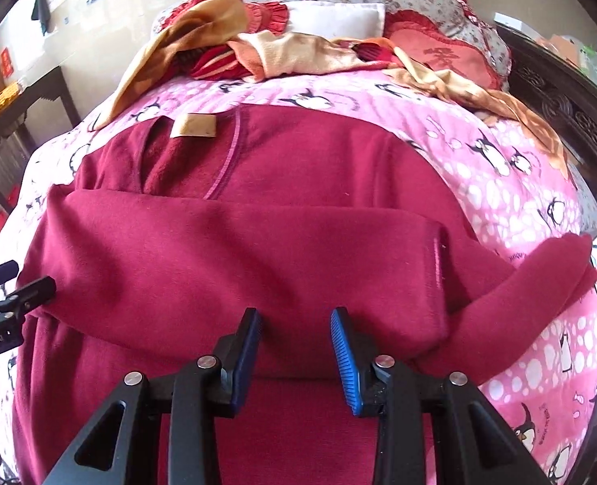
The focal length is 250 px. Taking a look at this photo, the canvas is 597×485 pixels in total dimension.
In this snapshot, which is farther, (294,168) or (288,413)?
(294,168)

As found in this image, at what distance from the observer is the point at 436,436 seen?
0.053 meters

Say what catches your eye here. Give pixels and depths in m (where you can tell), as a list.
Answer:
- pillows [337, 17]
- tan label [194, 126]: 0.171 m
- folded sleeve [236, 254]: 0.139 m

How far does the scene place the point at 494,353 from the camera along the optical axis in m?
0.091

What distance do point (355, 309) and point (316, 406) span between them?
0.183 ft

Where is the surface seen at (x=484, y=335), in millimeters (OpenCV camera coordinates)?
(98, 47, 97)

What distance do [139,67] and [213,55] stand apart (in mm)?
100

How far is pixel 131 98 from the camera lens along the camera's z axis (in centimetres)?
23.5

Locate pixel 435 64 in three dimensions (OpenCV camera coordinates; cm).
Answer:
(37.6, -49.6, 48.3)

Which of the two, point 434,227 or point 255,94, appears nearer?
point 434,227

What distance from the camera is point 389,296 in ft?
0.393

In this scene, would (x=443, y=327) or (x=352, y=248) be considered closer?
(x=443, y=327)

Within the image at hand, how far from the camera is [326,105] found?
0.191 metres

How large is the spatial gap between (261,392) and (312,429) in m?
0.034

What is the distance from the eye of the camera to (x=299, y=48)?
0.809ft

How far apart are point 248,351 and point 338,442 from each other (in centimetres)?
7.2

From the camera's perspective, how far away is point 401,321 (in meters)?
0.113

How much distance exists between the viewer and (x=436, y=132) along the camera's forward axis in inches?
7.65
